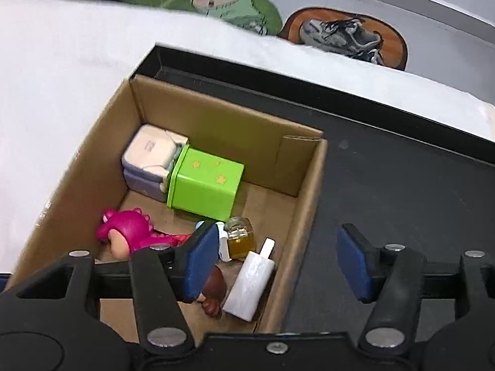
If objects in the photo were listed from top to bottom, which of the green cube at (204, 182) or the white plug-in charger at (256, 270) would come earlier?
Answer:
the green cube
If the robot must leave behind whichever item appears nearer the top of the photo, which of the green cube at (204, 182) or the white plug-in charger does it take?
Answer:
the white plug-in charger
